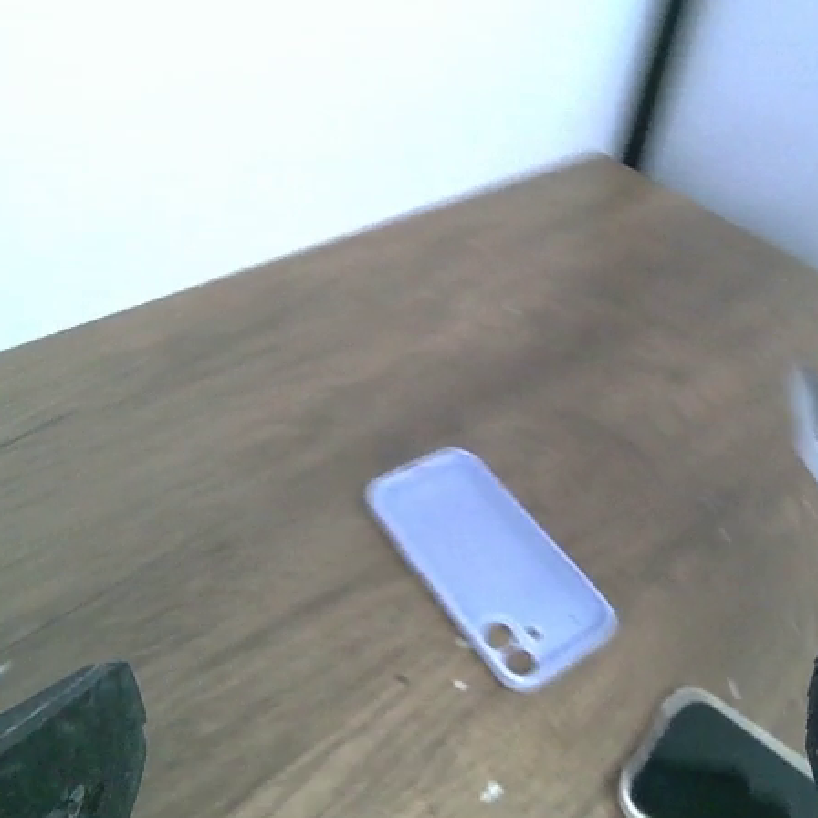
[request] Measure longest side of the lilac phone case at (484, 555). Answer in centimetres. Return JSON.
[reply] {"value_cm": 15.5}
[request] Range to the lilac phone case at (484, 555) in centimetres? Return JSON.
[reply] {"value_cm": 41.3}
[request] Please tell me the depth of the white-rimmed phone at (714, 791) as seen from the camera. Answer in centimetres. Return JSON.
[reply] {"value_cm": 32.7}
